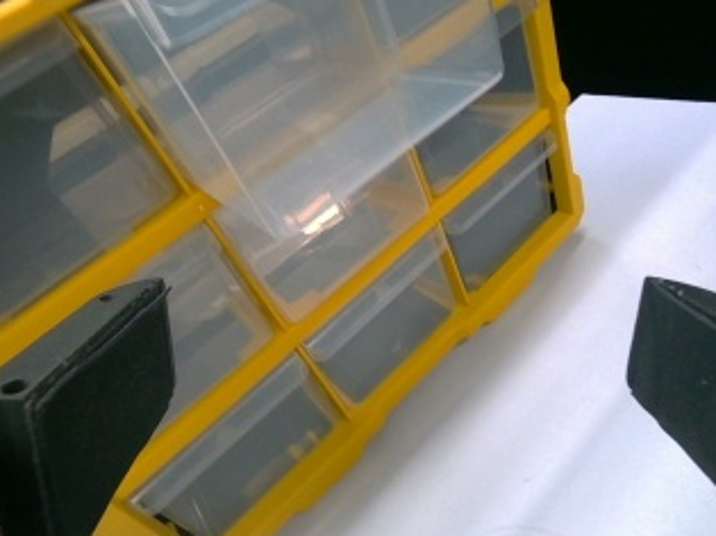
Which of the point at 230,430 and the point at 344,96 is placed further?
the point at 230,430

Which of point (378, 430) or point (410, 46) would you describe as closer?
point (410, 46)

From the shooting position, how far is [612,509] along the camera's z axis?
26.2 centimetres

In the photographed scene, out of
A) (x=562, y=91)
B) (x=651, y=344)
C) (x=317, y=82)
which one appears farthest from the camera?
(x=562, y=91)

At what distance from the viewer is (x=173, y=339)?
9.49 inches

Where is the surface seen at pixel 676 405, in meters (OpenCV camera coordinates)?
(0.054, 0.023, 0.085)

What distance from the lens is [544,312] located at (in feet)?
1.220

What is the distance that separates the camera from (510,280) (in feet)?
1.231

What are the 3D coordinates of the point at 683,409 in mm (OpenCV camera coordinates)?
(54, 24, 83)

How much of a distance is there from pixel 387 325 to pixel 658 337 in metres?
0.248

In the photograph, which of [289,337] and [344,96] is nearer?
[344,96]

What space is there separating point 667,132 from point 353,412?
0.397m

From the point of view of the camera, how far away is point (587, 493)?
0.272 metres

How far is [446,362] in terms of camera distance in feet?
1.216

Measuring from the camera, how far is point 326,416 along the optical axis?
0.323 m

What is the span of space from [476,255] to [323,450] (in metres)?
0.174

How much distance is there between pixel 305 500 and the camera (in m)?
0.317

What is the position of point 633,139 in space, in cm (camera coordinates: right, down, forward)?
(26.6, -12.4, 48.1)

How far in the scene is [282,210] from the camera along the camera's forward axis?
16.1cm

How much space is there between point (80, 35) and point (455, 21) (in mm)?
136

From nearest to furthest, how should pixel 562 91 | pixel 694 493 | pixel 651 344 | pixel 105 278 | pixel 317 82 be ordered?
1. pixel 651 344
2. pixel 317 82
3. pixel 105 278
4. pixel 694 493
5. pixel 562 91

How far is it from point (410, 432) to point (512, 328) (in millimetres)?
110

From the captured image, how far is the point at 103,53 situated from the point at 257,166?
8.1cm
